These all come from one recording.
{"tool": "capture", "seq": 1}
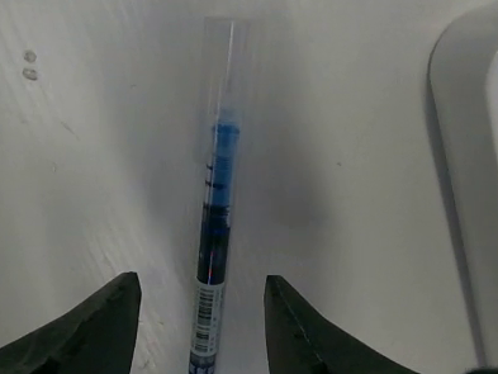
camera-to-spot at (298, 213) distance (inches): 6.7
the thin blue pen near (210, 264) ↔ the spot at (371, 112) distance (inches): 2.8
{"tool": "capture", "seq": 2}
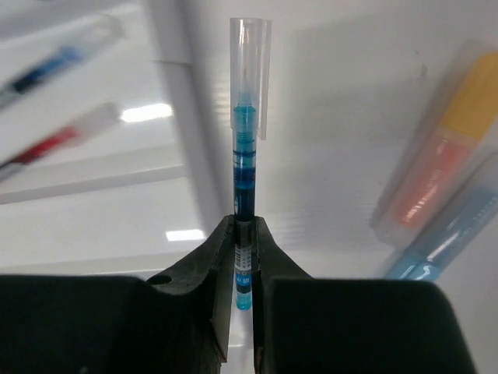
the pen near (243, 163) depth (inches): 4.7
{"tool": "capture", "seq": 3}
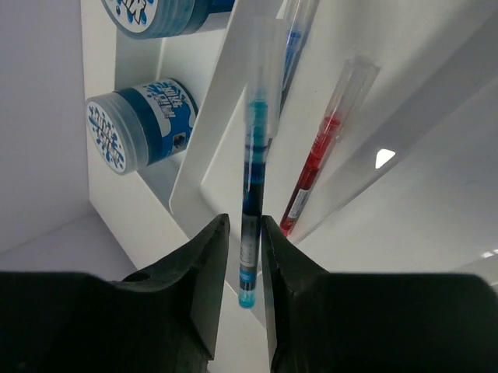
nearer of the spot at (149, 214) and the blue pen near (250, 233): blue pen near (250, 233)
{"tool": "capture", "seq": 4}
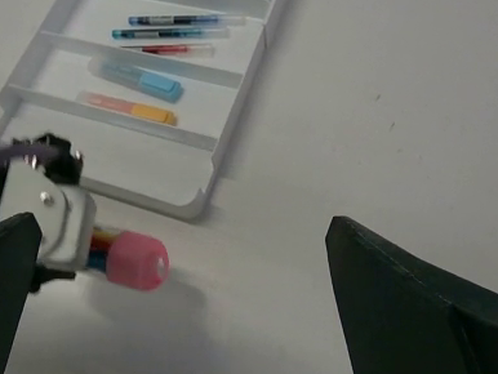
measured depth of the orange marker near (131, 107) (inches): 21.8
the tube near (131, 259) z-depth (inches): 14.5
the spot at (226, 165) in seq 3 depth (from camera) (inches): 10.2
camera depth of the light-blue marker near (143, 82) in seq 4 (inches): 22.1
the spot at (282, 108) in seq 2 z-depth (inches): 7.2
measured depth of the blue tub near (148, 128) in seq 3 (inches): 9.0
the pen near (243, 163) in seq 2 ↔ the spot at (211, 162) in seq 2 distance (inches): 3.4
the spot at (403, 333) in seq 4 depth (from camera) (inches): 3.9
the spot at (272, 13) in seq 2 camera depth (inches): 6.6
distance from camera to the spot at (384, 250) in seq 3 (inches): 7.3
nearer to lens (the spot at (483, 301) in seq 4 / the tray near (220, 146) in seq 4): spot at (483, 301) in seq 4
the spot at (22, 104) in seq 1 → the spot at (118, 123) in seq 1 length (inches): 1.2
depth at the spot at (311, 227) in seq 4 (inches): 19.4
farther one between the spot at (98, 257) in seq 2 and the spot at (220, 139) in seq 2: spot at (98, 257) in seq 2
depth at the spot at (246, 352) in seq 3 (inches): 16.0
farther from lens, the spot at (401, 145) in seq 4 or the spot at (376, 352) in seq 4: spot at (401, 145) in seq 4
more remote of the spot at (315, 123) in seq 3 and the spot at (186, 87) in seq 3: spot at (186, 87) in seq 3
